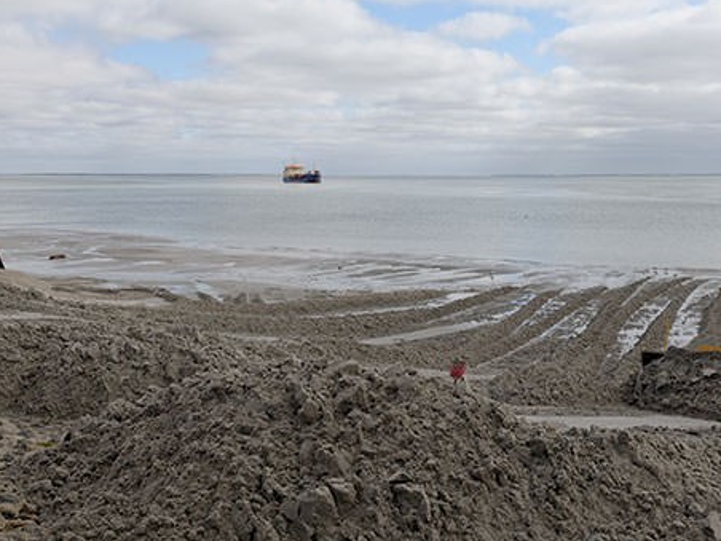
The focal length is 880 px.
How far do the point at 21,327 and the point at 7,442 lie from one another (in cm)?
379

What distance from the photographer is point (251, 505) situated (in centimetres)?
568

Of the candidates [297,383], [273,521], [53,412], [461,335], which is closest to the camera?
[273,521]

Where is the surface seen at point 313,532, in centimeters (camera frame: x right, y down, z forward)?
(-29, 160, 551)

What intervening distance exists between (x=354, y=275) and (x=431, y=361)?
46.7 ft

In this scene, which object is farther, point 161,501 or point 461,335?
point 461,335

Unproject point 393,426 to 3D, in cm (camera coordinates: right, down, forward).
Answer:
(23, 109, 625)

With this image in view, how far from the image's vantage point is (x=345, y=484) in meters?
5.66

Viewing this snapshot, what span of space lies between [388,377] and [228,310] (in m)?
15.3

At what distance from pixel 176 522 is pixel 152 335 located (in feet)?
22.8

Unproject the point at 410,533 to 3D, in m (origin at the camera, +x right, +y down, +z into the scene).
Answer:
(0.31, 1.60, 5.48)

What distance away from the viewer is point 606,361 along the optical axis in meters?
16.6

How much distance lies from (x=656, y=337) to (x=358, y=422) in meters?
14.1

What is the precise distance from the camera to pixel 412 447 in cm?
610

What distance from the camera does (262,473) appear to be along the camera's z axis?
19.2ft

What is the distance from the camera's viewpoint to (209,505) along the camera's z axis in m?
5.76

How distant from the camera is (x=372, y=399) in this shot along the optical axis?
654 centimetres

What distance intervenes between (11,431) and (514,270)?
24.5 metres

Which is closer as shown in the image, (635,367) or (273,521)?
(273,521)

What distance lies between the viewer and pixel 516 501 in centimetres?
583

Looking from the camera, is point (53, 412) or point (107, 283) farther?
point (107, 283)

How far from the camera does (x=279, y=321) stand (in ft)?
66.5

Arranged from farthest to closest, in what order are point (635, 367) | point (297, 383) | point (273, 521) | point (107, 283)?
point (107, 283), point (635, 367), point (297, 383), point (273, 521)
